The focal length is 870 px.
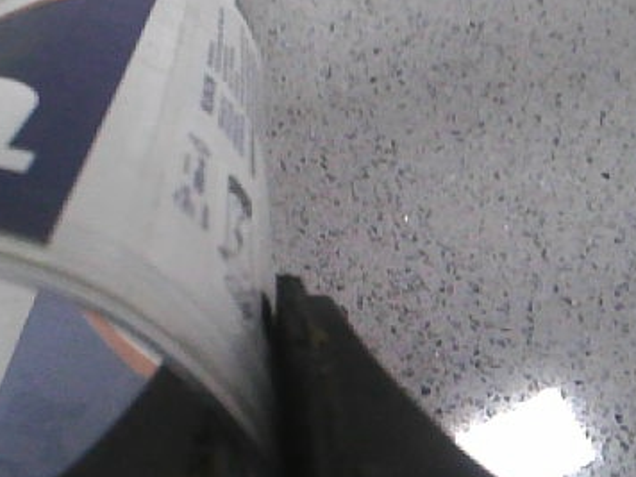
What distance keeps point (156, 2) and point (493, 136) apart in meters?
0.183

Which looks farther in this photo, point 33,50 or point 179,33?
point 179,33

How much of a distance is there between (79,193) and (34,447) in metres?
0.064

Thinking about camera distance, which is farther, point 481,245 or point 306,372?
point 481,245

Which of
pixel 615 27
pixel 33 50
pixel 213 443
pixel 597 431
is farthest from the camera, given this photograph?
pixel 615 27

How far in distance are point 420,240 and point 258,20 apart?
9.9cm

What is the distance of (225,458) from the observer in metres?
0.082

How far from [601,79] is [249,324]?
24.0 cm

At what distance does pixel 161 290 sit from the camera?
0.092 meters

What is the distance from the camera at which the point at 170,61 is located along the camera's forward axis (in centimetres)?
13.0

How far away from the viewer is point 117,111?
0.111 m

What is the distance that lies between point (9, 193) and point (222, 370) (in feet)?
0.095

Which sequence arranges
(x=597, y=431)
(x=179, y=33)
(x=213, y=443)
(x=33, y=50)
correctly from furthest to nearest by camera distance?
(x=597, y=431) > (x=179, y=33) > (x=33, y=50) > (x=213, y=443)

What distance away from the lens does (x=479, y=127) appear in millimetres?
308

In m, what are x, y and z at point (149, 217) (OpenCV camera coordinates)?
(-0.019, -0.002, 0.098)

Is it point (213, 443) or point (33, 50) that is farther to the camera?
point (33, 50)

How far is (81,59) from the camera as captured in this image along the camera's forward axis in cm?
11.9

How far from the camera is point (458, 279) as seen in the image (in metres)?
0.300

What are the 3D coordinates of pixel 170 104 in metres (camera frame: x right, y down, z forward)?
(-0.020, -0.018, 0.119)

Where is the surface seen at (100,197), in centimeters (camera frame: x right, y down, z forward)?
(-2.4, -0.4, 9.5)

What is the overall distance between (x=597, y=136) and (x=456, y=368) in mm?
93

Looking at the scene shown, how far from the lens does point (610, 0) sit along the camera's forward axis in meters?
0.314

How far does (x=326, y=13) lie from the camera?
314 millimetres
